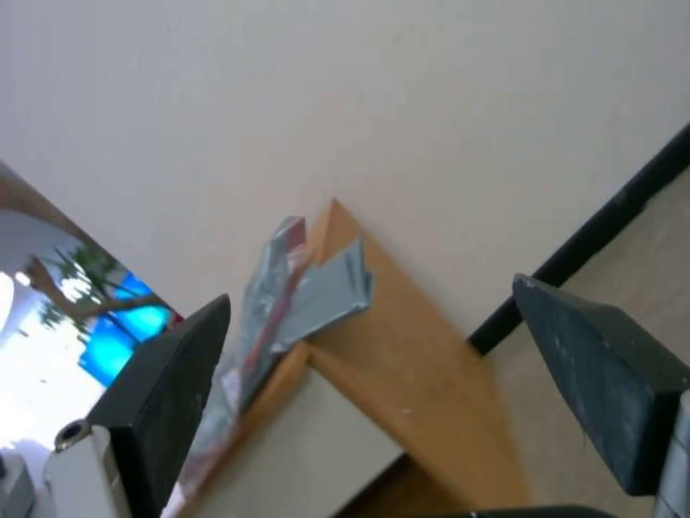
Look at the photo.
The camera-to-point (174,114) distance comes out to 68 centimeters.
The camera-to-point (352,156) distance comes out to 70 centimeters.
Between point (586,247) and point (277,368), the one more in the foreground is point (277,368).
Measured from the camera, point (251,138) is 69 centimeters away.
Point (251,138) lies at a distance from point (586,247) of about 70 centimeters.
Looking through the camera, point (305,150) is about 70 centimeters away.
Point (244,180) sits 72 centimeters from the camera.
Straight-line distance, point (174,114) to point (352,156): 36 centimeters.
